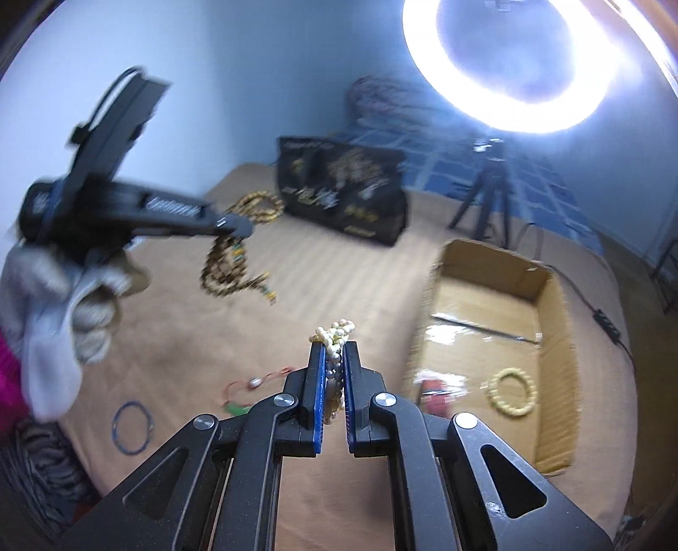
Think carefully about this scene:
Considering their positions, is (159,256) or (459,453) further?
(159,256)

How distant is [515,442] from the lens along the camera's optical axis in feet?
0.56

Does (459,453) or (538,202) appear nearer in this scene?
(459,453)

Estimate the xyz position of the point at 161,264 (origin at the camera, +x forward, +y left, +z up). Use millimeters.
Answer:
(396, 310, 32)

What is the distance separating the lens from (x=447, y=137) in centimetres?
87.5

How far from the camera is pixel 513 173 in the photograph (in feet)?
2.24

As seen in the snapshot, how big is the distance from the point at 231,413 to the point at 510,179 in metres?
0.90

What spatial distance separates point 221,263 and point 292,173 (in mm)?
282

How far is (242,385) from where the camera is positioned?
0.25m

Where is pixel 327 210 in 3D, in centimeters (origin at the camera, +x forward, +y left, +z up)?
(41.8, 1.0, 11.8)

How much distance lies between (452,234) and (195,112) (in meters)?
0.62

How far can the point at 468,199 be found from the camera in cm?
36.0

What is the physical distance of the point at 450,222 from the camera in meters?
0.43

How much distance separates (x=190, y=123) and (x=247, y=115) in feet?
0.62

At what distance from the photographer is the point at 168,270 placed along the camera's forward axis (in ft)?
1.26

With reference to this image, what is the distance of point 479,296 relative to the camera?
0.31 meters

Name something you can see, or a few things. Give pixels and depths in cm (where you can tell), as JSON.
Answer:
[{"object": "pearl bracelet", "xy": [335, 333]}, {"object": "open cardboard box", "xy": [551, 339], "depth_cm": 22.2}, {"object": "cream bead bracelet", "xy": [511, 390]}, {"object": "loose pearl earring", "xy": [254, 382], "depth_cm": 24.6}, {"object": "blue bangle", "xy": [132, 428]}]

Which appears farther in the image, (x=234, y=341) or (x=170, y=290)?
(x=170, y=290)
